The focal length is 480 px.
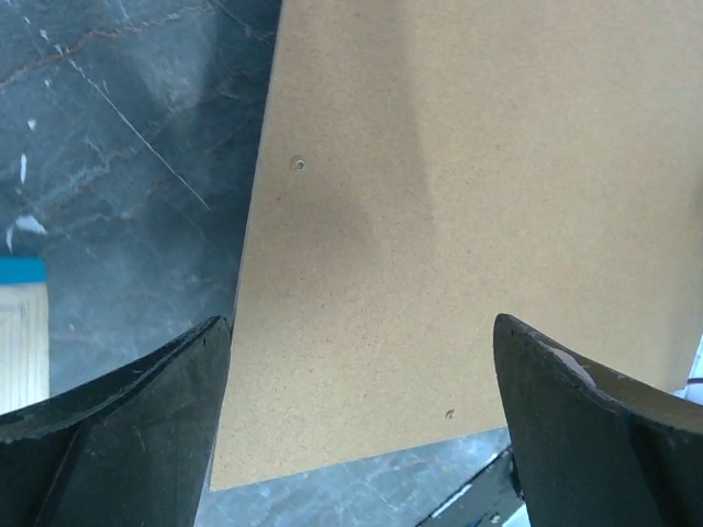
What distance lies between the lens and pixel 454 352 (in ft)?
0.748

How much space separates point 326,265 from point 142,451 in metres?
0.097

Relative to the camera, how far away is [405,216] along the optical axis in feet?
0.620

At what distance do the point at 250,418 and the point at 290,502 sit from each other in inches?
5.06

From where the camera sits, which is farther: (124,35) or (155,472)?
(124,35)

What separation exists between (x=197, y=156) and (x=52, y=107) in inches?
1.72

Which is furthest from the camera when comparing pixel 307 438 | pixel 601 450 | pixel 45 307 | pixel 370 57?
pixel 307 438

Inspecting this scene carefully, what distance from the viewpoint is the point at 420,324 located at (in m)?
0.210

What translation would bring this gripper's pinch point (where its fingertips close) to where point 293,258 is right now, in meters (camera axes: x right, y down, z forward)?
(-0.023, -0.021, 0.017)

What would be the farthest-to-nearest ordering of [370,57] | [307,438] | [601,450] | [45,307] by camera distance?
[307,438] → [370,57] → [45,307] → [601,450]

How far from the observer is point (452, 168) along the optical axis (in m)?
0.195

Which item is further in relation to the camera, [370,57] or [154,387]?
[370,57]

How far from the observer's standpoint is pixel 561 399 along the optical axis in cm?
9.3

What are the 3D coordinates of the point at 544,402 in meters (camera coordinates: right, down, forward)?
(0.043, 0.031, 0.103)

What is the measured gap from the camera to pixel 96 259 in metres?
0.162

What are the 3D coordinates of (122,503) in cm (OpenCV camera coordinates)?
(-3.9, 4.1, 8.1)

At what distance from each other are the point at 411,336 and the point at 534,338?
9.7 centimetres

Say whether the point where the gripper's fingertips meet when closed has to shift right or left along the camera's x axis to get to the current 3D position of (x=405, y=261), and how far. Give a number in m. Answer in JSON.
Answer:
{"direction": "right", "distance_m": 0.019}

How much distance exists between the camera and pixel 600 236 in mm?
273

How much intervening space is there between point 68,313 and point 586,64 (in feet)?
0.808

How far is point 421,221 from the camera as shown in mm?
194

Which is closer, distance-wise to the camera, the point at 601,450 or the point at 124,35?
the point at 601,450

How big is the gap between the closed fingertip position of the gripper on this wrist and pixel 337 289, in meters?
0.033

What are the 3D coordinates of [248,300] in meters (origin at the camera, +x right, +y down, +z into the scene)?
(-0.034, 0.012, 0.160)

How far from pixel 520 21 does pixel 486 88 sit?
3.2 centimetres

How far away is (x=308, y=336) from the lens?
0.178m

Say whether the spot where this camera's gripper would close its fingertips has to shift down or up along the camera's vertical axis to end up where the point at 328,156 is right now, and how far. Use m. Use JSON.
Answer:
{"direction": "up", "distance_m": 0.056}
